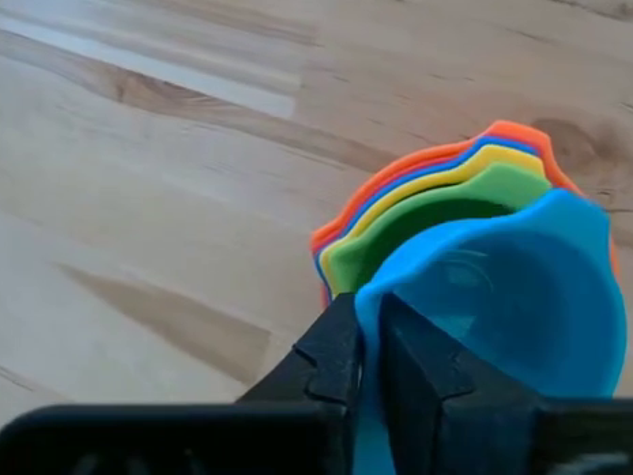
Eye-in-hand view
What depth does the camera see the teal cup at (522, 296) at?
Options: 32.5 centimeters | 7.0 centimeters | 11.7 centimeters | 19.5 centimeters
11.7 centimeters
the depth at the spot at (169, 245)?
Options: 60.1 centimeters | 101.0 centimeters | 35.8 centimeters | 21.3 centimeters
21.3 centimeters
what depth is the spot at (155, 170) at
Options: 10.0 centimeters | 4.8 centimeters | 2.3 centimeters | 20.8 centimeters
20.8 centimeters
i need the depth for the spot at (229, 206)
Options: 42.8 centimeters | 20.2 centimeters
20.2 centimeters
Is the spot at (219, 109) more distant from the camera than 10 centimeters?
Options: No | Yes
Yes
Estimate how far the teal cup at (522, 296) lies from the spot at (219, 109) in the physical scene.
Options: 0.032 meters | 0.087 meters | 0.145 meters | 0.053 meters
0.145 meters
